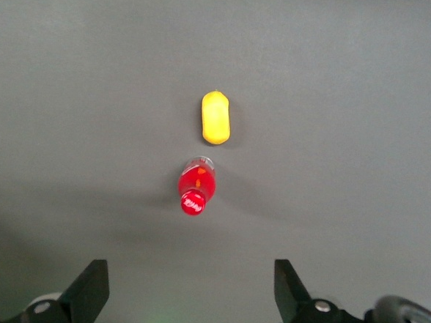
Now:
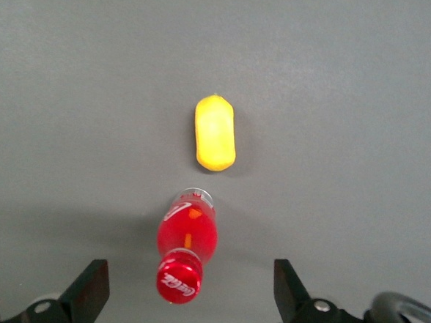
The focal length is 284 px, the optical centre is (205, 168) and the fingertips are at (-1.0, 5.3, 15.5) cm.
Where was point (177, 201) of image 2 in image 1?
[189, 164]
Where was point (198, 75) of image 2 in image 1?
[204, 74]
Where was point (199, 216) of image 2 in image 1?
[204, 172]
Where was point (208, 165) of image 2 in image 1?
[210, 140]
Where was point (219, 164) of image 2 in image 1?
[218, 139]
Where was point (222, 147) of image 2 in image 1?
[220, 128]
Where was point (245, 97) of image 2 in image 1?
[238, 91]
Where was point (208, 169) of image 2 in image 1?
[210, 143]
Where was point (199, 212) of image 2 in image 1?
[205, 170]
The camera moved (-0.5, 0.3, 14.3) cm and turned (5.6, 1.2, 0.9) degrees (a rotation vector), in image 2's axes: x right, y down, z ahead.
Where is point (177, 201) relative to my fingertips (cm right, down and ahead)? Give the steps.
Match in image 1: (189, 164)
Lens distortion: small
With the camera's turn undone = (189, 164) rotated by (-5.6, -1.2, -0.9) degrees = (183, 192)
Disparity in y = 192 - 201 = -9 px, too small to triangulate
Estimated depth ~ 29.5 cm
Right of the camera = (x - centre x) * depth / focal length = (177 - 205) * 29.5 / 284 = -2.9 cm
Down from the camera = (y - centre y) * depth / focal length = (201 - 168) * 29.5 / 284 = 3.4 cm
From the fingertips = (right, down, depth) - fingertips = (-2.9, 3.4, 29.5) - (-1.0, 5.3, 15.5) = (-1.9, -1.9, 14.0) cm
Between the fingers? no
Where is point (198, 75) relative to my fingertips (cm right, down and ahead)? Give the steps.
Match in image 1: (204, 74)
Lens distortion: small
With the camera's turn undone = (204, 74) rotated by (-5.6, -1.2, -0.9) degrees = (197, 104)
Disparity in y = 104 - 75 = 29 px
Pixels from centre = 104 - 168 = -64 px
Depth = (focal length * move down - pixels from centre * move ahead) / disparity = (284 * 0.3 - (-64) * 14.3) / 29 = (85.2 - (-915.2)) / 29 = 1000.4 / 29 = 34.5 cm
Right of the camera = (x - centre x) * depth / focal length = (198 - 205) * 34.5 / 284 = -0.9 cm
Down from the camera = (y - centre y) * depth / focal length = (75 - 168) * 34.5 / 284 = -11.3 cm
From the fingertips = (right, down, depth) - fingertips = (-0.9, -11.3, 34.5) - (-1.0, 5.3, 15.5) = (0.1, -16.6, 19.0) cm
Between the fingers? no
